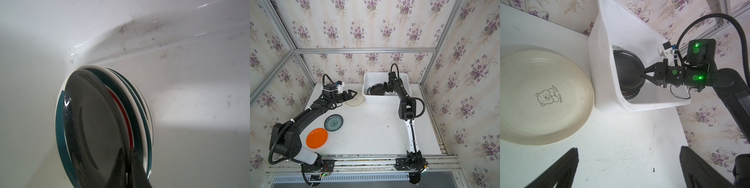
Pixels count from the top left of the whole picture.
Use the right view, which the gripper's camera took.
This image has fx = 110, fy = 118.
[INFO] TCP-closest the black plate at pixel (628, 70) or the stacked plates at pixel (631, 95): The stacked plates.
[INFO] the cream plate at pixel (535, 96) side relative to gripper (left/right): Left.
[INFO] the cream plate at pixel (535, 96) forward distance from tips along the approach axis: 6 inches.
